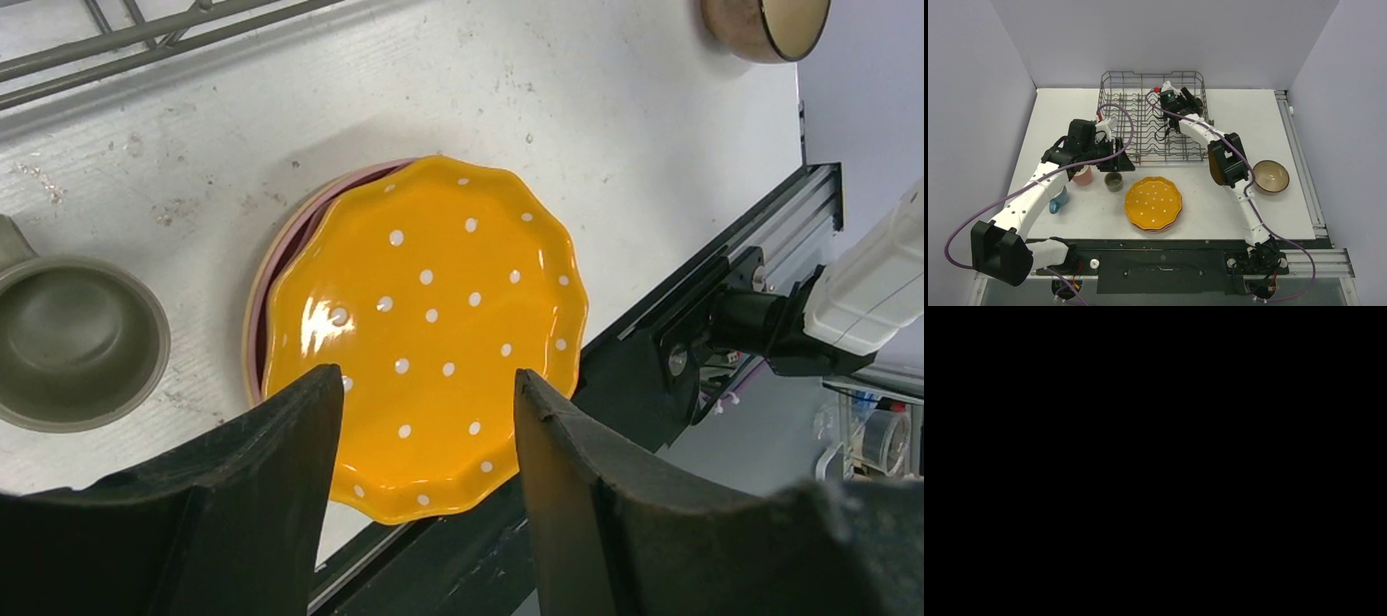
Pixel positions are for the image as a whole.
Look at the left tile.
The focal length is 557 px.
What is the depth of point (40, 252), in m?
0.236
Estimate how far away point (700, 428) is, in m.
0.601
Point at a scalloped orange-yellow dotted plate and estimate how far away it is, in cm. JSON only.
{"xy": [424, 322], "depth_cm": 30.2}
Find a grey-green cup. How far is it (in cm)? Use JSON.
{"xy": [64, 338], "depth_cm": 24.0}
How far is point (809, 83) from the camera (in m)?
0.658
